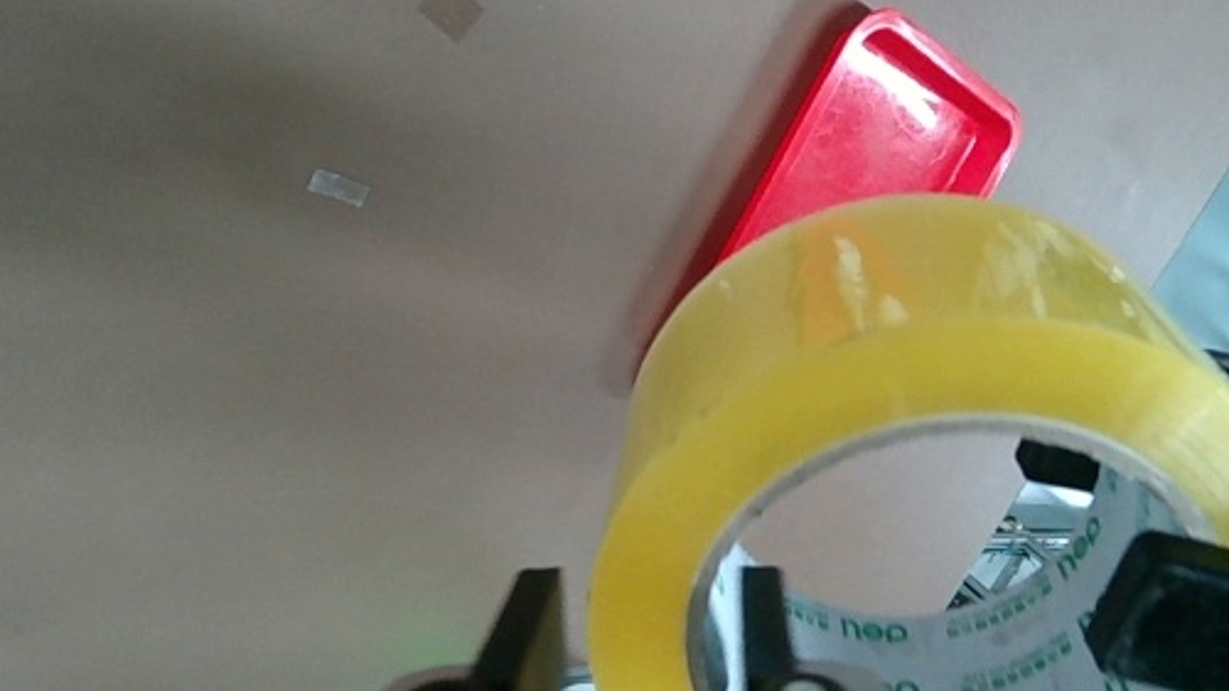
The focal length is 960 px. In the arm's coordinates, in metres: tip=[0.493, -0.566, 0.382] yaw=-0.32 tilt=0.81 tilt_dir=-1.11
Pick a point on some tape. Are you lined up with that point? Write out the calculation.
Tape: at (893, 323)
Going straight down, the gripper lands at: (653, 621)
Error right in the picture ≈ 0.040 m
Error up in the picture ≈ 0.055 m
Picture right, in the arm's axes = (cos(yaw), sin(yaw)) = (cos(-0.32), sin(-0.32)) = (0.949, -0.315)
Picture up, in the arm's axes = (-sin(yaw), cos(yaw)) = (0.315, 0.949)
Move = error right × picture right + error up × picture up = 0.040 × (0.949, -0.315) + 0.055 × (0.315, 0.949) = (0.055, 0.040) m
Goal = tip + move = (0.493, -0.566) + (0.055, 0.040) = (0.548, -0.526) m
Distance to move = √(0.055² + 0.040²) = 0.068 m
Lined up (within 0.02 m)? 0.068 ≥ 0.02, so no
